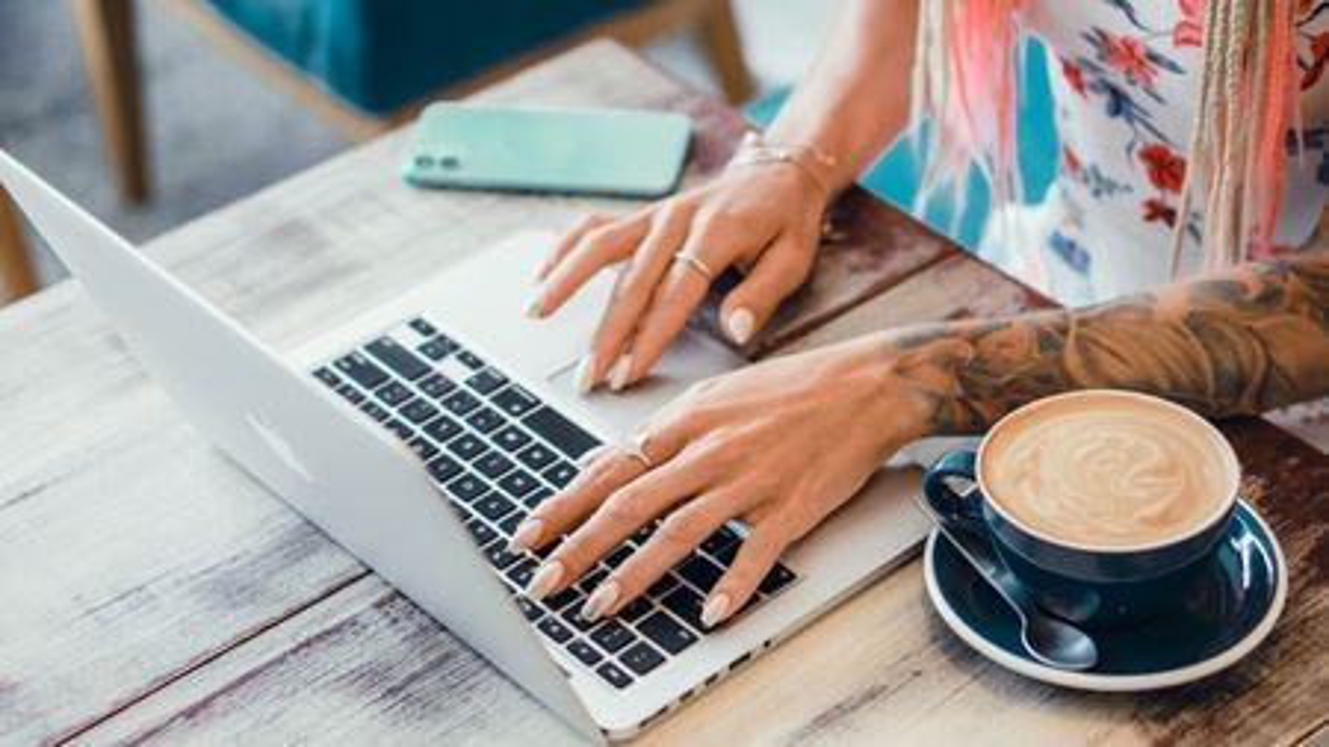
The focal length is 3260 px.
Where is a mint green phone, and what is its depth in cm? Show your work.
Position in the image: (547, 149)
Endpoints: (411, 146), (686, 152)
Apparent span = sqrt((686 - 411)^2 + (152 - 146)^2) = 275 px
Physical span ≈ 14.7 cm
Depth = focal length * physical span / apparent span = 3260 * 14.7 / 275 = 174.3 cm
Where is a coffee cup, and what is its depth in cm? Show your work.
Position in the image: (1097, 500)
Endpoints: (925, 485), (1230, 512)
Apparent span = sqrt((1230 - 925)^2 + (512 - 485)^2) = 306 px
Physical span ≈ 12.9 cm
Depth = focal length * physical span / apparent span = 3260 * 12.9 / 306 = 137.4 cm
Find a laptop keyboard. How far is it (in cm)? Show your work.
Position in the image: (515, 479)
Endpoints: (367, 343), (686, 645)
Apparent span = sqrt((686 - 367)^2 + (645 - 343)^2) = 439 px
Physical span ≈ 20.6 cm
Depth = focal length * physical span / apparent span = 3260 * 20.6 / 439 = 153.0 cm
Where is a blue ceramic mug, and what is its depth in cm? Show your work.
Position in the image: (1082, 562)
Endpoints: (925, 488), (1212, 556)
Apparent span = sqrt((1212 - 925)^2 + (556 - 488)^2) = 295 px
Physical span ≈ 12.3 cm
Depth = focal length * physical span / apparent span = 3260 * 12.3 / 295 = 135.9 cm
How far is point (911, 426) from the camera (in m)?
1.501
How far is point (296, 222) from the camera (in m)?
1.718
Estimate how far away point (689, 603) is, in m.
1.427
